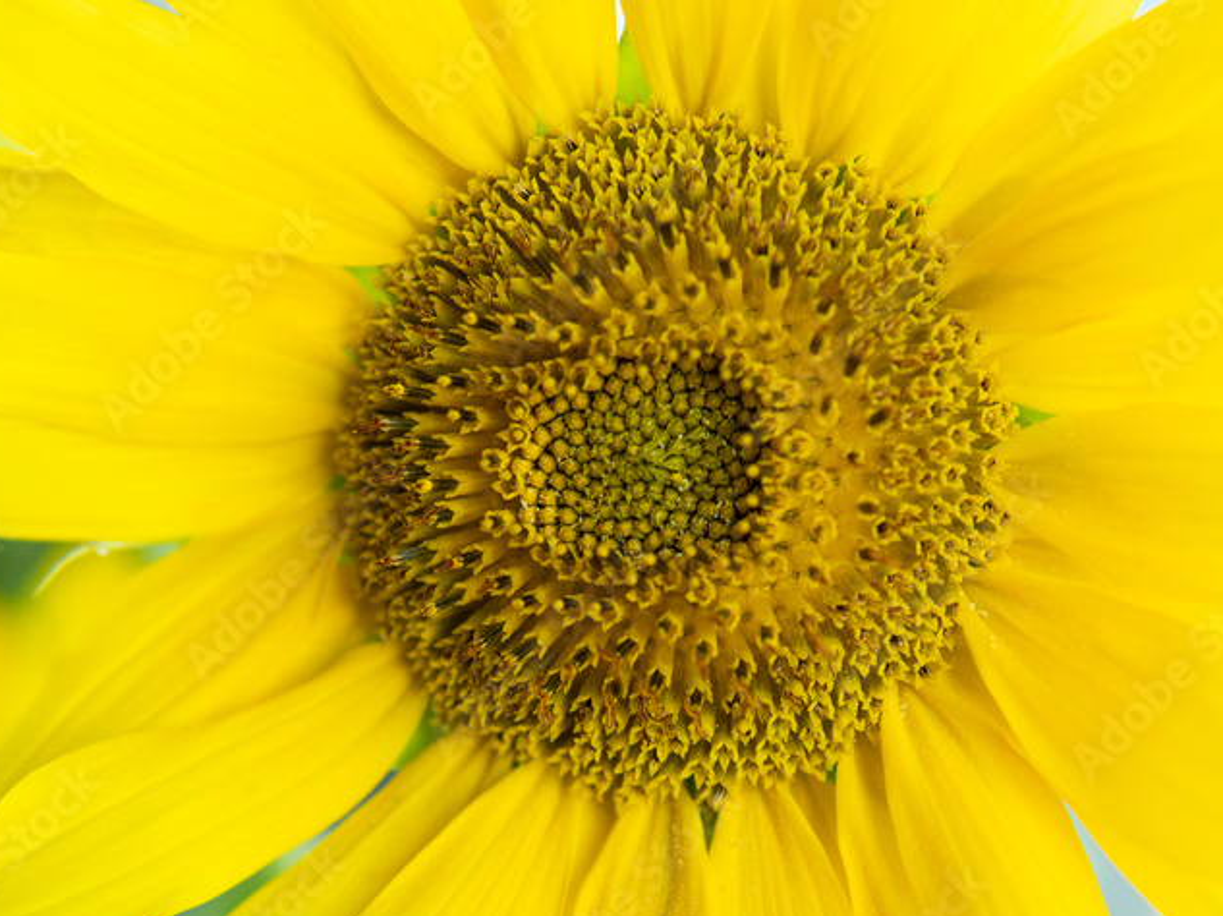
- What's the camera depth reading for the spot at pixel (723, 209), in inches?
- 7.7 in.
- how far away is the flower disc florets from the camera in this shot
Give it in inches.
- 7.7 in.
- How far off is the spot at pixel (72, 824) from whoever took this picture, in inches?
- 7.7 in.
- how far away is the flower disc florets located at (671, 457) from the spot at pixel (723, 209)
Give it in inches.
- 0.9 in.
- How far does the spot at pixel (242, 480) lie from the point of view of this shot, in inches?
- 8.1 in.
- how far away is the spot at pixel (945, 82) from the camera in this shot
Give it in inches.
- 7.4 in.
